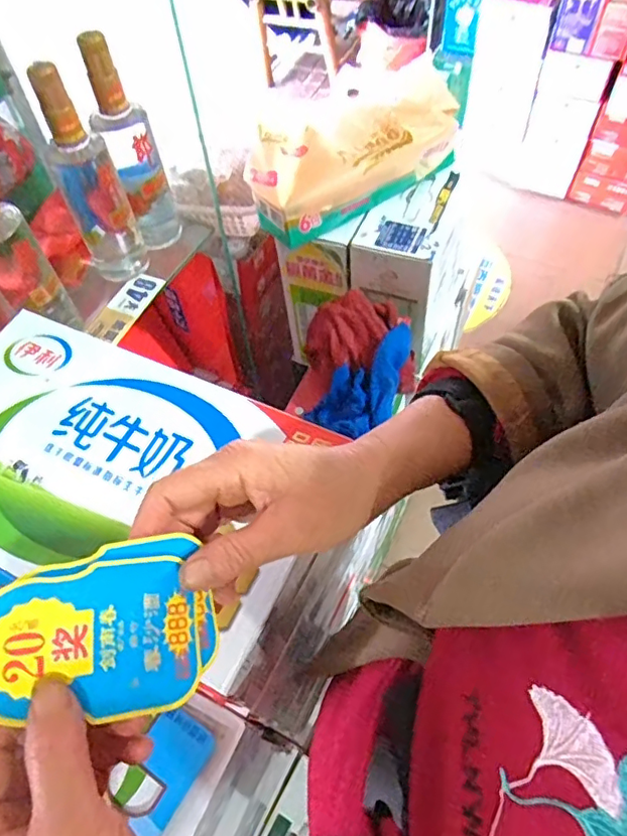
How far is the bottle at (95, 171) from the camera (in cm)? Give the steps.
Edges: (37, 61), (128, 280)
Physical size ~ 27.7 cm
Size in the image = sqrt((128 - 37)**2 + (280 - 61)**2) = 237 px
Focal length ~ 580 px
Depth = focal length * physical size / size in the image = 580 * 27.7 / 237 = 67.8 cm
